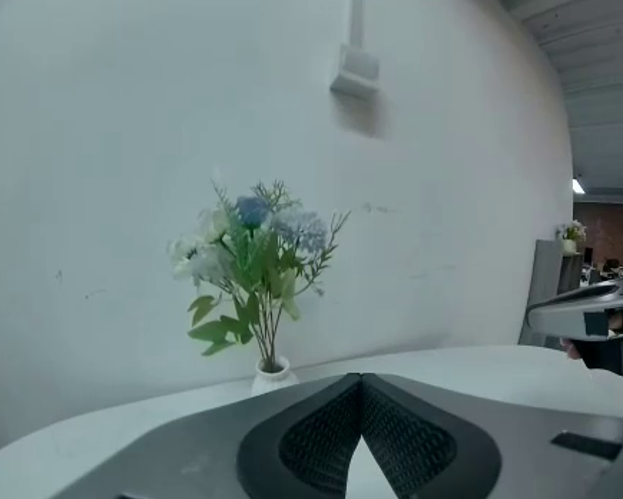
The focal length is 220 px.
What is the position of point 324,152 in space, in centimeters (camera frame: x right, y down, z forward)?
(1.9, -17.2, 37.2)

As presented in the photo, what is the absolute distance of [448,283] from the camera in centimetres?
49.6

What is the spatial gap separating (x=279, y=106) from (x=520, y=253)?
3.178ft

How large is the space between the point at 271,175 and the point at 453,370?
0.495m

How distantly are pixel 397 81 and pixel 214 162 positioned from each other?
1.373 feet

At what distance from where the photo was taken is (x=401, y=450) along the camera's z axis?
0.195 ft

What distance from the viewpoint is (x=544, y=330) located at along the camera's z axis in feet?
0.378

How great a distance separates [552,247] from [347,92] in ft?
3.477

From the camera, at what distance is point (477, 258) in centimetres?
52.9

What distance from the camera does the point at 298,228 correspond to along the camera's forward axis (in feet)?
0.728

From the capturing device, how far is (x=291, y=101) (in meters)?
0.345

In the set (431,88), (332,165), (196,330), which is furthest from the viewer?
(431,88)

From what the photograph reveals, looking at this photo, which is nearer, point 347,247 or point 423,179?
point 347,247

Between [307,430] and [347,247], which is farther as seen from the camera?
[347,247]

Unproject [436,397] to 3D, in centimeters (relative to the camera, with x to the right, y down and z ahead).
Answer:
(4.9, 6.0, 6.6)

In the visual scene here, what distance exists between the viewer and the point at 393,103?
0.401m

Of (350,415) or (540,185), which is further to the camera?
(540,185)

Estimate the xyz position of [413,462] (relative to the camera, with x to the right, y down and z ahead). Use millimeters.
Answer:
(34, 80, 53)

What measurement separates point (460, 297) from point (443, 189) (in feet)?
1.024

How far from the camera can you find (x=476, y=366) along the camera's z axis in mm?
324

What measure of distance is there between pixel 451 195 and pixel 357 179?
27.9cm

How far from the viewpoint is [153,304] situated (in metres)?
0.310

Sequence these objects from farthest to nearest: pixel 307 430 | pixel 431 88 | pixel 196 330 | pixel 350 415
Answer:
1. pixel 431 88
2. pixel 196 330
3. pixel 350 415
4. pixel 307 430
